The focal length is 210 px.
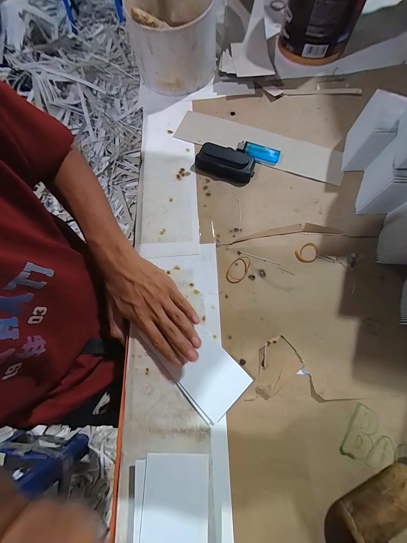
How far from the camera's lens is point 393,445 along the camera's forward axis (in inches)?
10.46

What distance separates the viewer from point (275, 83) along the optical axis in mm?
441

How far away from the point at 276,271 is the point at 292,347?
4.55 inches

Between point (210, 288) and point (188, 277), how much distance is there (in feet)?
0.133

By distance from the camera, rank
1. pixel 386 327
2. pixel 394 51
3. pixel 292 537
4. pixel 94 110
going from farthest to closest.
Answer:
pixel 94 110 → pixel 394 51 → pixel 386 327 → pixel 292 537

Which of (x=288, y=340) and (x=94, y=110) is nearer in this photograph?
(x=288, y=340)

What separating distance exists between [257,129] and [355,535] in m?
0.596

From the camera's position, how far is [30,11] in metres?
1.180

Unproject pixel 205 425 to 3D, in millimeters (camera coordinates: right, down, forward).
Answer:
(3, 207, 278)

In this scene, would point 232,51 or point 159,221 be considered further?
point 232,51

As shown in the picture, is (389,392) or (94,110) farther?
(94,110)

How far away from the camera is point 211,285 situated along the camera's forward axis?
0.333 meters

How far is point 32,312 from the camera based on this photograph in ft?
0.774

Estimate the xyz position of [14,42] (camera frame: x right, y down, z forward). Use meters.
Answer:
(-1.113, -1.348, 1.214)

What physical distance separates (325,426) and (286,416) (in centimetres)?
5.1

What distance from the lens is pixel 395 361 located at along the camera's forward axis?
11.36 inches

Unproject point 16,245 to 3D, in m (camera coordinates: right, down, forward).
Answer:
(-0.190, -0.026, 0.209)

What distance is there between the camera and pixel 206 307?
32.3 cm

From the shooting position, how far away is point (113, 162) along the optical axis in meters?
1.200

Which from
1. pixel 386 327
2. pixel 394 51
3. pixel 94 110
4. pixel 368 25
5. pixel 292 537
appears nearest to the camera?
pixel 292 537

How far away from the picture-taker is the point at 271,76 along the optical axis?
0.429 m

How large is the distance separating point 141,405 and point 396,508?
0.309 m

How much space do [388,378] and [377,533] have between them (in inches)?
6.34
